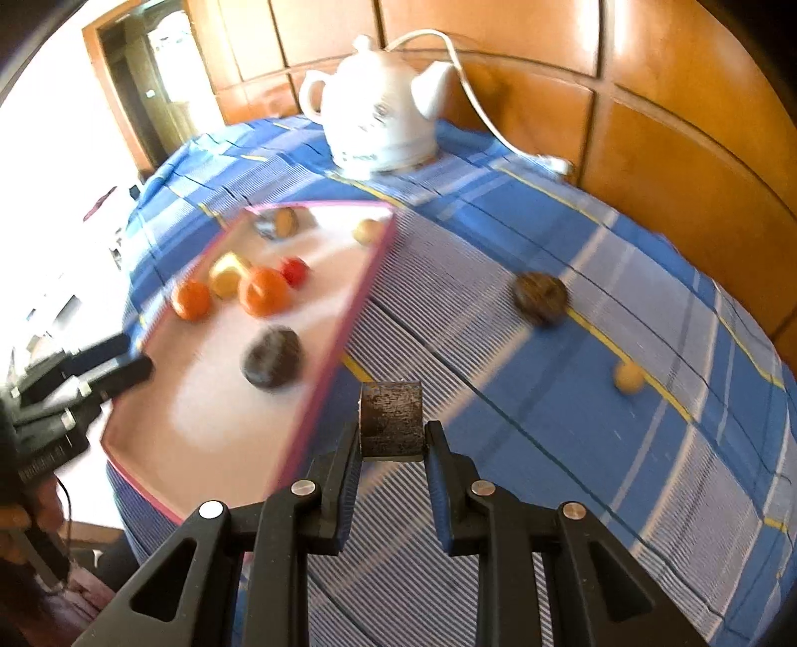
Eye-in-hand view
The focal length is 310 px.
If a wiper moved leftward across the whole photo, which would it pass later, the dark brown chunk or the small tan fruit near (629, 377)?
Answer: The dark brown chunk.
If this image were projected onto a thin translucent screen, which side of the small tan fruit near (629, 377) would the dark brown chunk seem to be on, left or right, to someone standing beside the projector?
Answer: Left.
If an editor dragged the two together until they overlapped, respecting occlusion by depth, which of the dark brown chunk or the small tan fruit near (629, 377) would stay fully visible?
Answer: The dark brown chunk.
